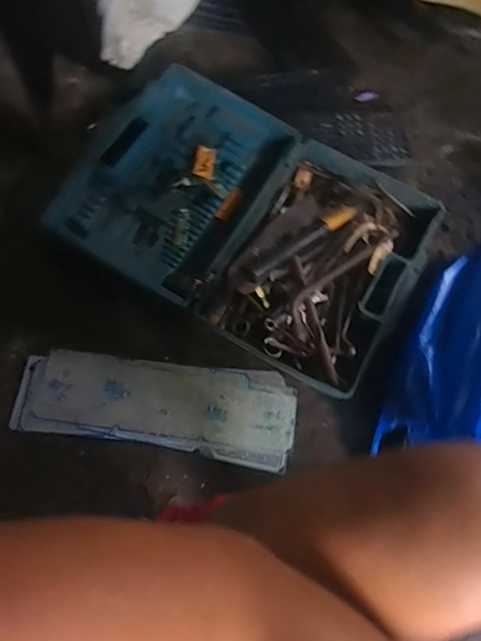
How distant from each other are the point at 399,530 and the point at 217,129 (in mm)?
800

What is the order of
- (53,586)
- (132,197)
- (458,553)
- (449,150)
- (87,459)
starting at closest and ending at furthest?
(53,586) < (458,553) < (87,459) < (132,197) < (449,150)

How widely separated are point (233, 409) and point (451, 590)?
0.506 meters

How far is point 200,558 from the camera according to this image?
22.0 cm

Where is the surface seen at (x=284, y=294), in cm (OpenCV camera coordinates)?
(7.5, -4.4, 77.9)

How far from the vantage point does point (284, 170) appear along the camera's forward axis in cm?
84.9

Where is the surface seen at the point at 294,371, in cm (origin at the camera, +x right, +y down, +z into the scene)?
(8.7, 8.2, 73.9)

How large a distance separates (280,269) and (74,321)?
381mm

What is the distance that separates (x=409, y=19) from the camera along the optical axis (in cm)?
110.4

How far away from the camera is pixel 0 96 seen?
0.818 meters

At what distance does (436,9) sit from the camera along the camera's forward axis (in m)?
1.089

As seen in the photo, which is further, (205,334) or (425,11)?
(425,11)

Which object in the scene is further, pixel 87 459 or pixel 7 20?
pixel 7 20

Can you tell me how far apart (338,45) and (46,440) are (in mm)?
1079

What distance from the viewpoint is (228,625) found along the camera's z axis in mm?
217

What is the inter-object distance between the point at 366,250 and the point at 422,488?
58.1 centimetres

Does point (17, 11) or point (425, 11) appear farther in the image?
point (425, 11)

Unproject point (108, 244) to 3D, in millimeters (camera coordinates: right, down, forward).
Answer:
(-231, -133, 799)

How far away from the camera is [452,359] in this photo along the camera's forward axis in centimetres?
66.7

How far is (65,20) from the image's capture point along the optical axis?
109.2 centimetres

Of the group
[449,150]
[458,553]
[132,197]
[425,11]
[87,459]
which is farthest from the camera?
[425,11]

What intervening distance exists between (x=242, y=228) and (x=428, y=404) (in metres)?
0.408

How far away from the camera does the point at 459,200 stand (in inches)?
36.54
